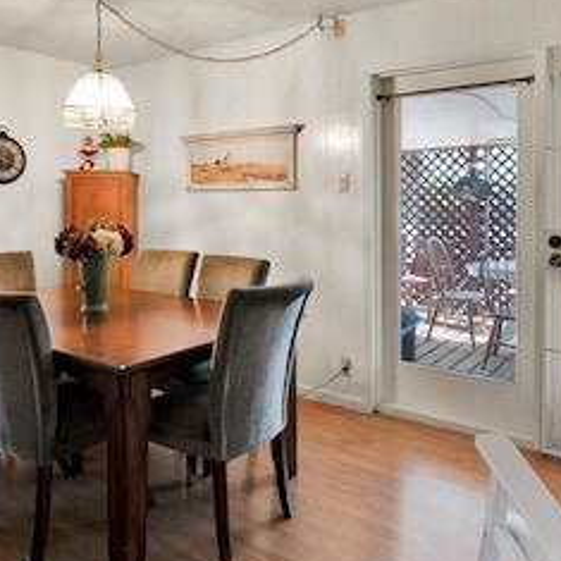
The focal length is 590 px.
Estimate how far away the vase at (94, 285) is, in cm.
272.9
